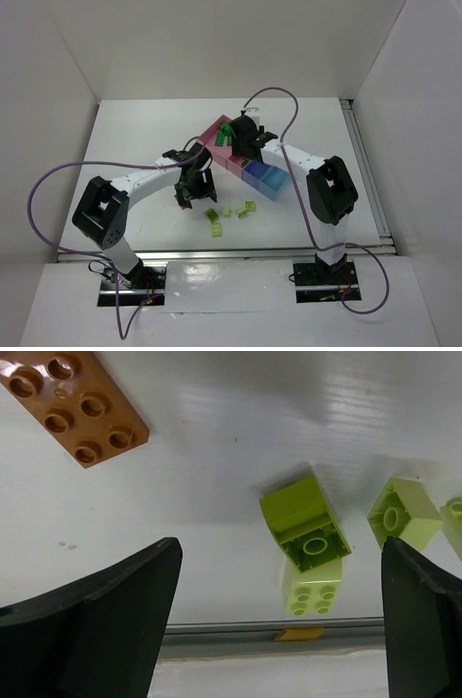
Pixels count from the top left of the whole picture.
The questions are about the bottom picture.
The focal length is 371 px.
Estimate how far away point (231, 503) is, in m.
0.195
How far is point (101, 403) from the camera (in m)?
0.136
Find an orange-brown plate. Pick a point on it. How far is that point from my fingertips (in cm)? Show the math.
Where the fingertips would meet: pixel (266, 547), depth ~ 14.9 cm
Orange-brown plate: pixel (60, 371), depth ~ 12.9 cm
Ahead = object depth - fingertip depth = 12.9 - 14.9 = -2.0 cm
Right of the fingertips ~ -7.2 cm
Down from the fingertips ~ -6.4 cm
Straight-line distance = sqrt(ahead**2 + right**2 + down**2) = sqrt((-2.0)**2 + (-7.2)**2 + (-6.4)**2) = 9.8 cm
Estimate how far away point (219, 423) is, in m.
0.162
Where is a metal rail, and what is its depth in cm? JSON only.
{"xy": [264, 630], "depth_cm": 29.9}
